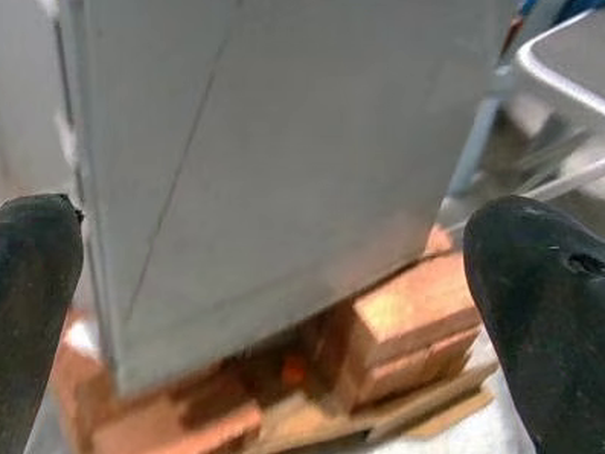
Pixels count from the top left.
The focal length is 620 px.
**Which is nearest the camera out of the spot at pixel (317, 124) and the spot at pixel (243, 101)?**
spot at pixel (243, 101)

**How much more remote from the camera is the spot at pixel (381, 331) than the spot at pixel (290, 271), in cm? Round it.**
12

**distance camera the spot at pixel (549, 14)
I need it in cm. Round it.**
107

